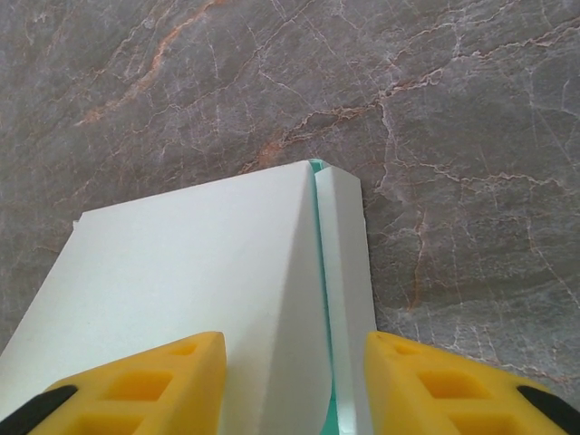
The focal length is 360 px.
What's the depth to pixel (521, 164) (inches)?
Around 5.1 in

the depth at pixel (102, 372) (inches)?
Around 2.7 in

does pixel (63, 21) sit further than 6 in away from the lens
Yes

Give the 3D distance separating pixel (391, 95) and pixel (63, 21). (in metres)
Around 0.290 m

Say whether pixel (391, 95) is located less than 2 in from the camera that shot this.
No

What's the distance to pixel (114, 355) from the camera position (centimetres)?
Around 12.6 cm

